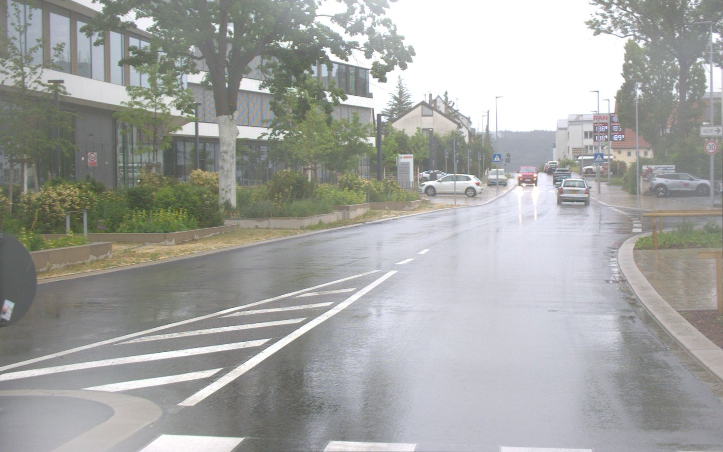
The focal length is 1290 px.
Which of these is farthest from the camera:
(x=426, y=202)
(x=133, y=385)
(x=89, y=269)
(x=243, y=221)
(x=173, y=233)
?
(x=426, y=202)

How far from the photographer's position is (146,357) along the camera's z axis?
1053 cm

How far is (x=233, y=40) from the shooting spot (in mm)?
38378

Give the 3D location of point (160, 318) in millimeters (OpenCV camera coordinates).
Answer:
(-2006, 973, 13038)

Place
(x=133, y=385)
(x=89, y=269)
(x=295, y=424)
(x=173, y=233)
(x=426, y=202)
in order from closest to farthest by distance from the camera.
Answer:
1. (x=295, y=424)
2. (x=133, y=385)
3. (x=89, y=269)
4. (x=173, y=233)
5. (x=426, y=202)

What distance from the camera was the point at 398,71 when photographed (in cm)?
4160

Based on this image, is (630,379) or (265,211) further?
(265,211)

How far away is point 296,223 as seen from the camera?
3488 cm

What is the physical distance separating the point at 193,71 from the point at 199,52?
2.09 feet

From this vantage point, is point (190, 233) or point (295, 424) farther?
point (190, 233)

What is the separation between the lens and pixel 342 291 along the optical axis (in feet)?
53.7

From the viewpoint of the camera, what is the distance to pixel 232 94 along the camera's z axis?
128 ft

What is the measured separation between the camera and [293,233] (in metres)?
30.4

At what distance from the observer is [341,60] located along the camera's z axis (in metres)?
39.7

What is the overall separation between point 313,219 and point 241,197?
10.1 ft

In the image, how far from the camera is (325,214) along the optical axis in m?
37.1

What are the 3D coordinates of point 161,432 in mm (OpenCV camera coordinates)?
(-1133, 1200, 7397)

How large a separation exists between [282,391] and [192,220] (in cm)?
2067

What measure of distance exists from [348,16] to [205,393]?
3138 centimetres

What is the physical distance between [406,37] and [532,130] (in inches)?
1150

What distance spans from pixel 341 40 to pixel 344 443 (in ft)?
110

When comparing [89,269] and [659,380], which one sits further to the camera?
[89,269]

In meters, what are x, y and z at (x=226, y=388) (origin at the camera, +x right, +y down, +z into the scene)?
(-0.93, 1.17, 9.10)
